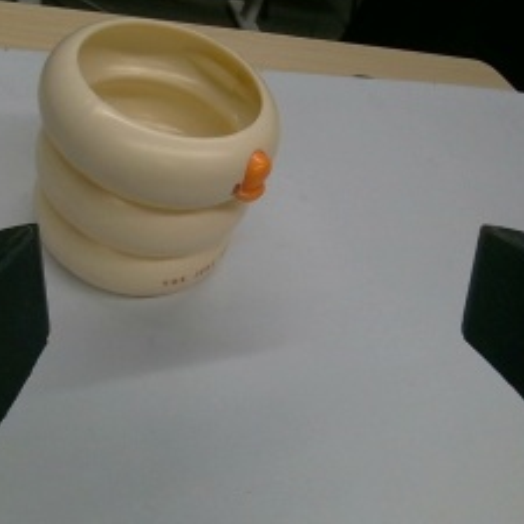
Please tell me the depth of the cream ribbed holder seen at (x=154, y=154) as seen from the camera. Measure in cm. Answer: 18.4
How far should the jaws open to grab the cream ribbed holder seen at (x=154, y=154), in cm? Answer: 10.0
